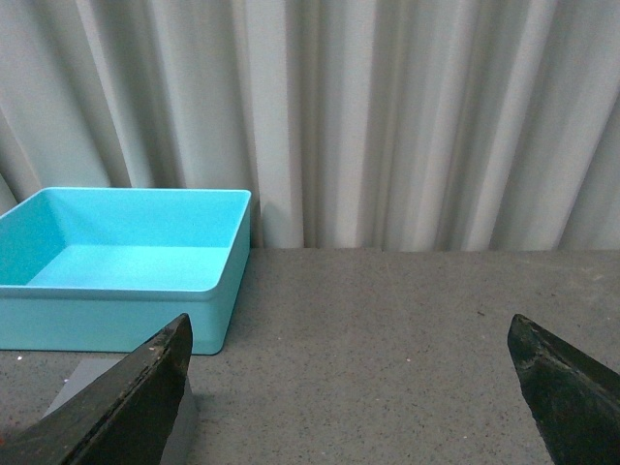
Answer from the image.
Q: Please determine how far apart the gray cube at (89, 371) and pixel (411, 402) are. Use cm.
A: 29.9 cm
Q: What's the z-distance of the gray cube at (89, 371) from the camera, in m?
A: 0.318 m
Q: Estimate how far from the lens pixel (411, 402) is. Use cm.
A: 38.8 cm
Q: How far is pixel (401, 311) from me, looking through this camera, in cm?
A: 50.6 cm
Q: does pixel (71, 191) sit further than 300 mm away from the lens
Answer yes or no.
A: yes
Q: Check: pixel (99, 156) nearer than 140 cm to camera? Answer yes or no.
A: yes
